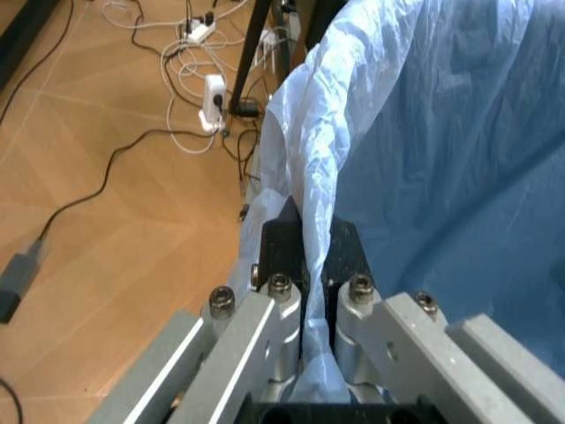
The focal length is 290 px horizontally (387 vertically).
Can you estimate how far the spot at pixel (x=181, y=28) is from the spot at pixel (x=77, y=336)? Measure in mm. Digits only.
1239
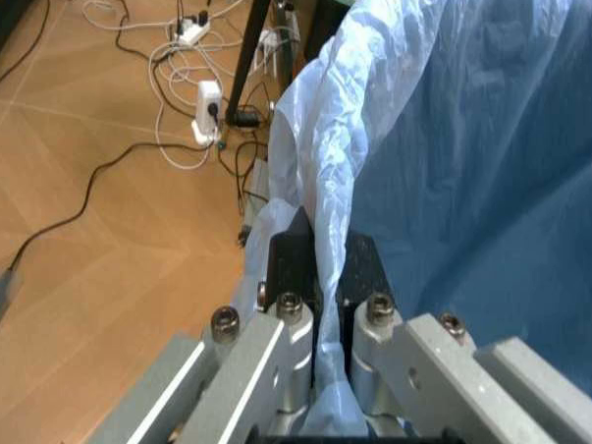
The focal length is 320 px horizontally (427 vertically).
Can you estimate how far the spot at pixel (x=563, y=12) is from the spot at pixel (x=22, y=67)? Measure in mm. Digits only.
1471
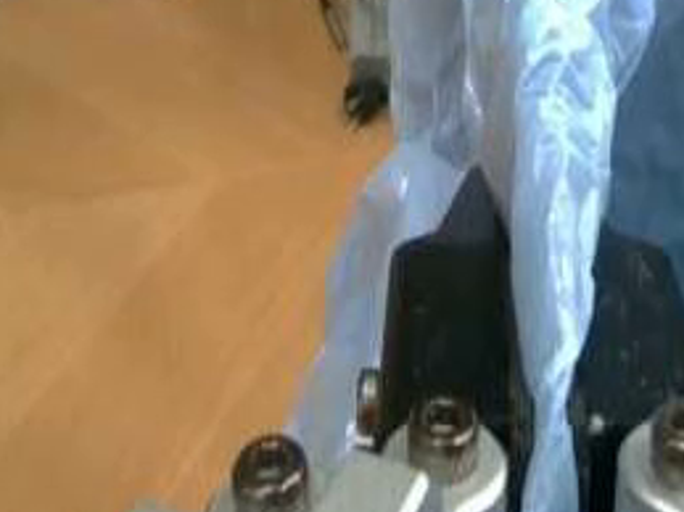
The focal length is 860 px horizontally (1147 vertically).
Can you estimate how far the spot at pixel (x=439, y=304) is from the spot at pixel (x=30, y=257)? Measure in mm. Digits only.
794
